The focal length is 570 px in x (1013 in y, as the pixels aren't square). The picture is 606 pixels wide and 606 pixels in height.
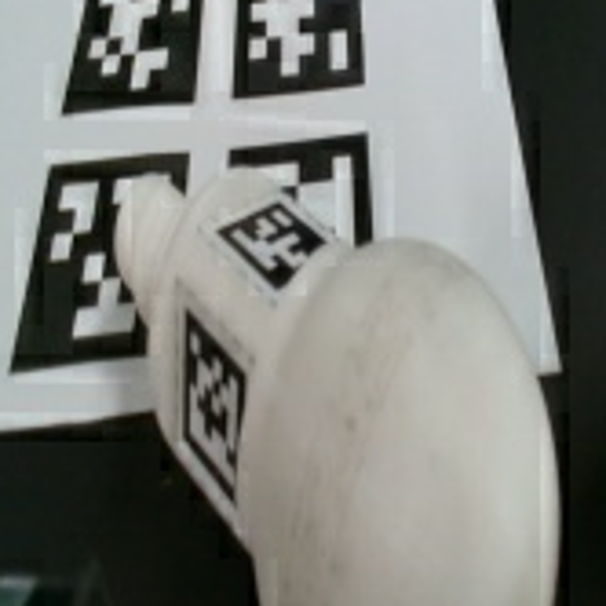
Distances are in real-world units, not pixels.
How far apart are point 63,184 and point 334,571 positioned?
0.151m

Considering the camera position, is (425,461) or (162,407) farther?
(162,407)

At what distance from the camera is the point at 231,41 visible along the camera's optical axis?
0.222 metres

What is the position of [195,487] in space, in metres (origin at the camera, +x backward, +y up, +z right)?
(-0.156, -0.028, -0.029)

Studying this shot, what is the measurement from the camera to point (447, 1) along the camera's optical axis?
219 millimetres

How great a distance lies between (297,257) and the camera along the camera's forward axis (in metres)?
0.115

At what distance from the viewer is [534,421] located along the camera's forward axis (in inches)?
3.68

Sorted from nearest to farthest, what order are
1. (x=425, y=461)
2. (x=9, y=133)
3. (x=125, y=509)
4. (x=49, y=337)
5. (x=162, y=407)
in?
1. (x=425, y=461)
2. (x=162, y=407)
3. (x=125, y=509)
4. (x=49, y=337)
5. (x=9, y=133)

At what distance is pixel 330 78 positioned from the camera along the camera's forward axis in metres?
0.210

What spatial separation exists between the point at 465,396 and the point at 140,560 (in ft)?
0.314

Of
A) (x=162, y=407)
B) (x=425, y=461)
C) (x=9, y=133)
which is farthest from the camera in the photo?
(x=9, y=133)

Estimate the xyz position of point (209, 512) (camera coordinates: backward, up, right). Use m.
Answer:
(-0.153, -0.031, -0.024)

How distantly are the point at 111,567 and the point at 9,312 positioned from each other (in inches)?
2.55

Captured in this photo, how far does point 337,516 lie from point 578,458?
90 millimetres

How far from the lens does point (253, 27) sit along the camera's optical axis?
0.735ft

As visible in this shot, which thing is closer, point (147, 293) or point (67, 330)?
point (147, 293)

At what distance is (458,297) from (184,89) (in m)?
0.144

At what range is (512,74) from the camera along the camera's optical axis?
7.93 inches

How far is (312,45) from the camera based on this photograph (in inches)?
8.55

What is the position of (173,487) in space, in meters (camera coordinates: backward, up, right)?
(-0.157, -0.028, -0.035)

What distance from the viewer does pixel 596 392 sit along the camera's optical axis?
0.504ft

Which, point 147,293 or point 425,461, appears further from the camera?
point 147,293

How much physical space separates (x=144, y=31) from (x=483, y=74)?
0.129 metres
